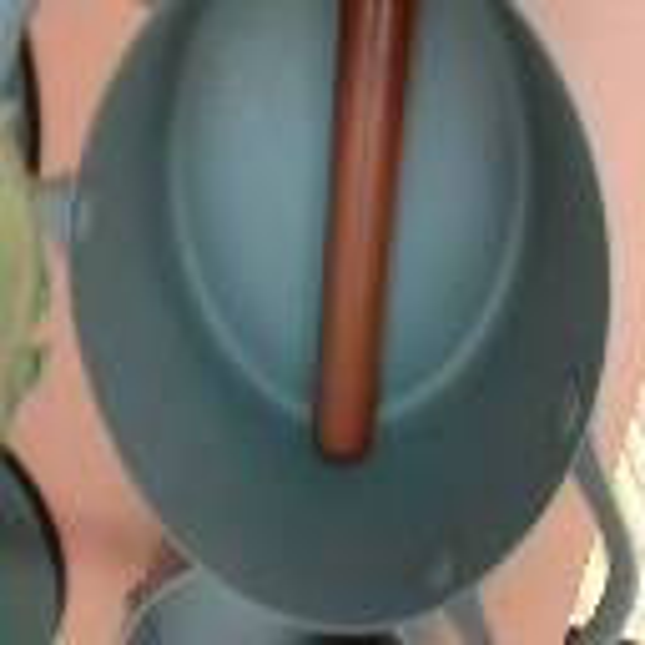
Query: depth of the brown sausage at 360,229
(Unit: centimeters) Format: JSON
Result: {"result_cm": 23.9}
Query: how far away is the grey-blue pot at 481,229 from the brown sausage at 360,229
(Unit: centimeters) Format: JSON
Result: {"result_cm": 5.2}
Query: Camera distance of the grey-blue pot at 481,229, in centimeters? Format: JSON
Result: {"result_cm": 25.2}
Query: If you measured straight from the point at 425,118 to the point at 37,143 with a ruler, what would you get, in centimeters? Format: JSON
Result: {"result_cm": 15.1}
